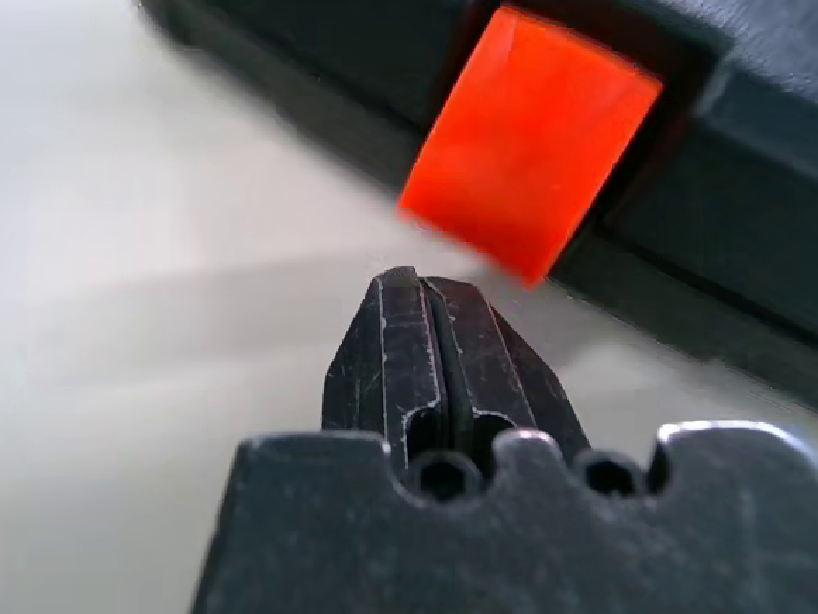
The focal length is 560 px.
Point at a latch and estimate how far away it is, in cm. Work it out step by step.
Location: (537, 134)
Edges: (468, 244), (586, 37)
Size in pixels = sqrt((586 - 468)^2 + (244 - 37)^2) = 238 px
Physical size: about 3.7 cm
Distance = focal length * physical size / size in pixels = 560 * 3.7 / 238 = 8.7 cm
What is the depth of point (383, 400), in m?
0.06
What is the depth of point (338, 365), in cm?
7.4
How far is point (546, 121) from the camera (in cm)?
8.6
